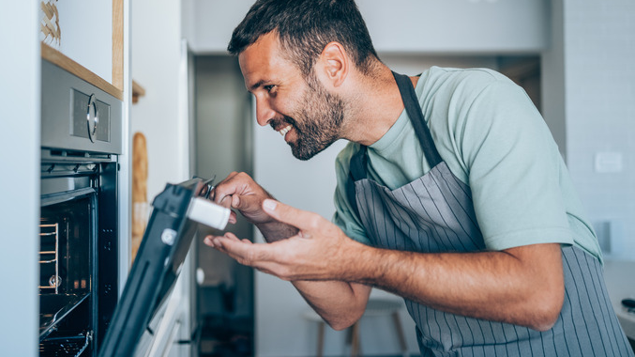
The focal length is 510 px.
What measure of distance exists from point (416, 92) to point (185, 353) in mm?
1609

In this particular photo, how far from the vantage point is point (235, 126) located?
156 inches

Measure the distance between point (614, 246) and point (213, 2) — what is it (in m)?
2.89

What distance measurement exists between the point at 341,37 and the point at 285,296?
277 cm

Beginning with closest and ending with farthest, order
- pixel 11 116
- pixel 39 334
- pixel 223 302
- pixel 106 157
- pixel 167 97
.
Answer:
pixel 11 116, pixel 39 334, pixel 106 157, pixel 167 97, pixel 223 302

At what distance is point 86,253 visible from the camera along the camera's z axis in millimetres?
950

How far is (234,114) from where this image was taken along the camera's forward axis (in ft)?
13.0

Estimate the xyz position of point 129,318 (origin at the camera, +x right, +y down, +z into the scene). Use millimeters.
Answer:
(-216, 160, 586)

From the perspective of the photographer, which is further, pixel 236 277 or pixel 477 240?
pixel 236 277

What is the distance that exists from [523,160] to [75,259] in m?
0.81

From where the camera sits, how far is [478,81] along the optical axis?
3.01ft

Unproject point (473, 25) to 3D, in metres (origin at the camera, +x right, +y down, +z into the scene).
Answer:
(1.00, -0.98, 3.27)

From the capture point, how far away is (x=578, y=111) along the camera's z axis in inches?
123

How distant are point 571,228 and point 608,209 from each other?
252 cm

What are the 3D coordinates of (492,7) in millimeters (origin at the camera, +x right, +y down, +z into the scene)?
(1125, -1093, 3273)

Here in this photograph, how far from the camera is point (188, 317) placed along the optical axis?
233 cm

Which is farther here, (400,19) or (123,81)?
(400,19)

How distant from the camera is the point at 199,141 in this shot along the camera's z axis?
3960 millimetres

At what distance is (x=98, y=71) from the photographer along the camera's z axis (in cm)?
100

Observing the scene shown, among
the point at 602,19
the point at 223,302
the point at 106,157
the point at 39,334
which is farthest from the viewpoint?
the point at 223,302

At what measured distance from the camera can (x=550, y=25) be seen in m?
3.29

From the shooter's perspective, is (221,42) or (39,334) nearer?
(39,334)

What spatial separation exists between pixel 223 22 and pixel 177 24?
3.40ft
